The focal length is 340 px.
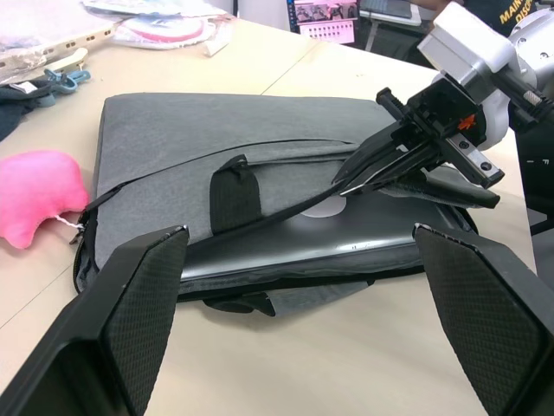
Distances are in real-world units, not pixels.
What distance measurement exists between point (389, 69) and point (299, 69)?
195 millimetres

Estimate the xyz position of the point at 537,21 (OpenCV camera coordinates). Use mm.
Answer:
(189, -133, 242)

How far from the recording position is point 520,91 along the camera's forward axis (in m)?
0.190

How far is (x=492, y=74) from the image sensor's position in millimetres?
195

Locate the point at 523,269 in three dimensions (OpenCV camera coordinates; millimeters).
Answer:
(50, 13, 68)

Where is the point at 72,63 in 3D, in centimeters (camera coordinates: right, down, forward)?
(-30.9, -21.7, 51.3)

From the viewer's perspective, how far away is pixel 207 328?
0.831 ft

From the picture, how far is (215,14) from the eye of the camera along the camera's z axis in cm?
75.4

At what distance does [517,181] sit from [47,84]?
636mm

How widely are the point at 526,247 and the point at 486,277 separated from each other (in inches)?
13.94

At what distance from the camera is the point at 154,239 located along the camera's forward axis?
8.4 cm

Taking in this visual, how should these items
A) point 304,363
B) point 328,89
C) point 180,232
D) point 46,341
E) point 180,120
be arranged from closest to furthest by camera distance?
point 46,341 < point 180,232 < point 304,363 < point 180,120 < point 328,89

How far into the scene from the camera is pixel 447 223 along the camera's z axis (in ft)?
1.000

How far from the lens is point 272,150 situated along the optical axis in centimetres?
30.5

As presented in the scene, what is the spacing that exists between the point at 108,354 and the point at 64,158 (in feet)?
1.027

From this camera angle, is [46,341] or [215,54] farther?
[215,54]

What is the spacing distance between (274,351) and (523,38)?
0.285m

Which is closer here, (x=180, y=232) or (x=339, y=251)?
(x=180, y=232)

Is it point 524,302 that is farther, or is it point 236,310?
point 236,310

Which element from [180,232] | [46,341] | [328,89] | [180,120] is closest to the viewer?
[46,341]

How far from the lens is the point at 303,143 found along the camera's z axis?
323mm

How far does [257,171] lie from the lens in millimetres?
288

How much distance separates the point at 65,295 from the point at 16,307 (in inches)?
1.35
